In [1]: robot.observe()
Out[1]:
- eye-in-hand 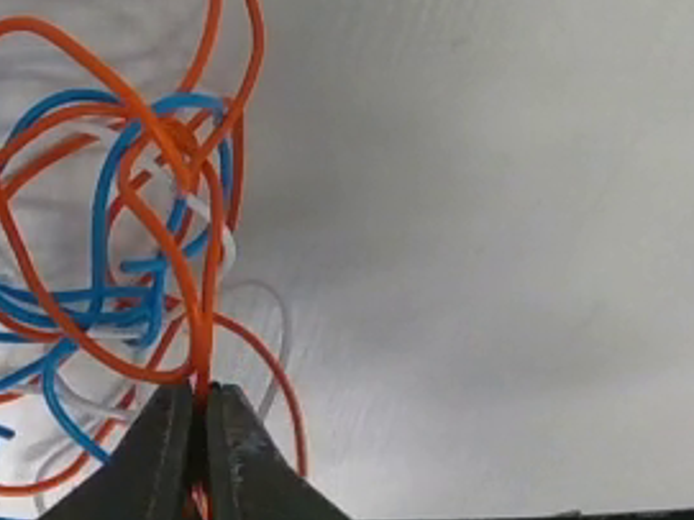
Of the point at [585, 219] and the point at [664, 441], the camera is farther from the point at [664, 441].
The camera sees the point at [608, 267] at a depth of 11.8 inches.
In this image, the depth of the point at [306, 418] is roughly 10.1 inches.
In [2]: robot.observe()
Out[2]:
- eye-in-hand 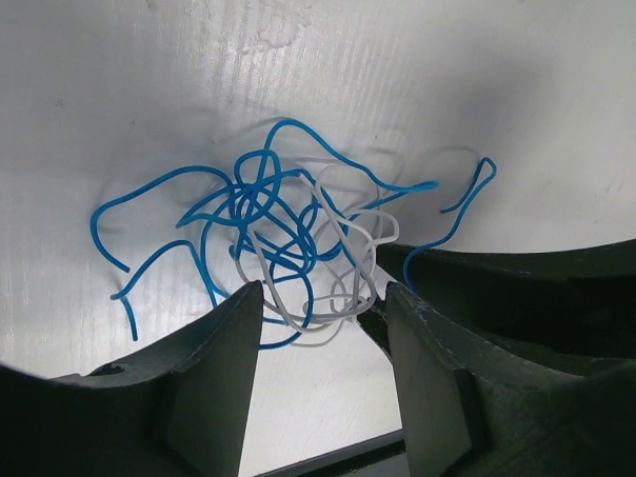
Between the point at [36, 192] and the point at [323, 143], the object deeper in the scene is the point at [323, 143].
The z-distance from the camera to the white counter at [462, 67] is 6.7 inches.
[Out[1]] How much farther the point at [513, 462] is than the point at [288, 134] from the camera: 5.0 inches.
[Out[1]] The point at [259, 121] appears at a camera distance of 7.7 inches.
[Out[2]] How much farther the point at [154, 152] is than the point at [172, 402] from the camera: 2.7 inches.
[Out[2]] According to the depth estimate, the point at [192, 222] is 6.0 inches from the camera.
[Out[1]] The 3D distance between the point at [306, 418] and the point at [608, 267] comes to 4.0 inches.
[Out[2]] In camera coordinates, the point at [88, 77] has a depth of 4.5 inches.
